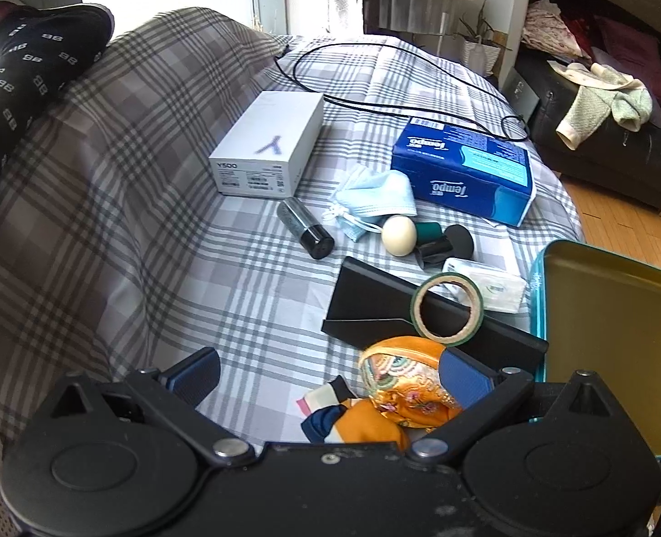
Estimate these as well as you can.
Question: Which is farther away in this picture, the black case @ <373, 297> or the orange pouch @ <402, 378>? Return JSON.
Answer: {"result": "black case"}

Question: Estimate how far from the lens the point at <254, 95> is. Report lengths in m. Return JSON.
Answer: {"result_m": 0.470}

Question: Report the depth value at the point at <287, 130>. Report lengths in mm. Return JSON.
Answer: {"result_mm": 366}

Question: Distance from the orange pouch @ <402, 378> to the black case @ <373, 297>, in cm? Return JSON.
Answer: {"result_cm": 7.5}

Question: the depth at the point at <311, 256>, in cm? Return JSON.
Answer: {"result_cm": 31.3}

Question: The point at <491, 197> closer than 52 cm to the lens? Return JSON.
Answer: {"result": true}

